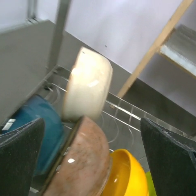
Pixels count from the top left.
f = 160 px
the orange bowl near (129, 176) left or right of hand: Right
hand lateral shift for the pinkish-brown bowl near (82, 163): Left by 1.1 centimeters
